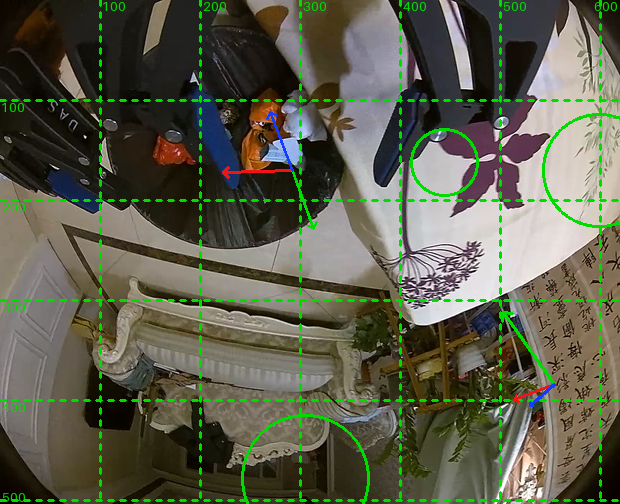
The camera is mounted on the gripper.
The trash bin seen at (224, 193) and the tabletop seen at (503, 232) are 0.345 m apart.
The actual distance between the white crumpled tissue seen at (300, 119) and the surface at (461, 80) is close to 0.146 m.
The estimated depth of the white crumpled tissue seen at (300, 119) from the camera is 0.202 m.
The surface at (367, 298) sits 1.437 m from the camera.
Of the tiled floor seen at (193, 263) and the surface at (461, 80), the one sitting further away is the tiled floor seen at (193, 263).
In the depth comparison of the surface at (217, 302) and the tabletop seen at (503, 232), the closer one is the tabletop seen at (503, 232).
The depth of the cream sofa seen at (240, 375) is 1.200 m.
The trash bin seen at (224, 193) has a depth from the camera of 0.301 m.
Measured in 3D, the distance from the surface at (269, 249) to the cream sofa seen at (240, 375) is 0.781 m.
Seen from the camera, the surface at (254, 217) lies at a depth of 0.307 m.
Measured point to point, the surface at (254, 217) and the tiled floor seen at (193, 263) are 1.059 m apart.
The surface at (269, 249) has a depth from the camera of 1.125 m.
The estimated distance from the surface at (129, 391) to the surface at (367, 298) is 3.329 m.
